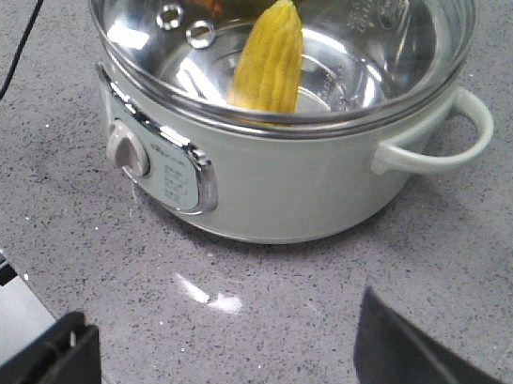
Give me the side offset to the corn at 266,80, measured from the fingertips.
Options: 3 cm to the right | 3 cm to the left
3 cm to the right
Give me the side offset to the knob at 126,150, measured from the fingertips.
Options: 6 cm to the right | 6 cm to the left
6 cm to the left
what's the forward distance to the pot at 244,174 from the fingertips along the tool axis
Options: 4 cm | 8 cm | 16 cm
16 cm
how far ahead of the gripper tips is the knob at 126,150 along its axis
Options: 10 cm | 19 cm
19 cm
Which direction, left or right, aligns the end effector with the pot at 244,174?
Options: right | left
right
13 cm forward along the gripper axis — would that still leave it short of the corn at 266,80?
Options: No | Yes
Yes
